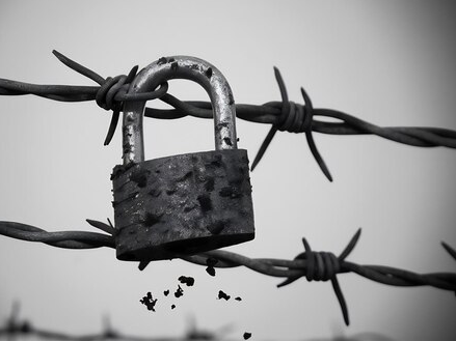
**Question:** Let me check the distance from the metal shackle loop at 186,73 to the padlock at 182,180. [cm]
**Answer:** 3.7

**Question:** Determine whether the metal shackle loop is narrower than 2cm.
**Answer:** No

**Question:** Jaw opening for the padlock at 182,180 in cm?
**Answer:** 4.0

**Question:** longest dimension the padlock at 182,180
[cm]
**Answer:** 5.9

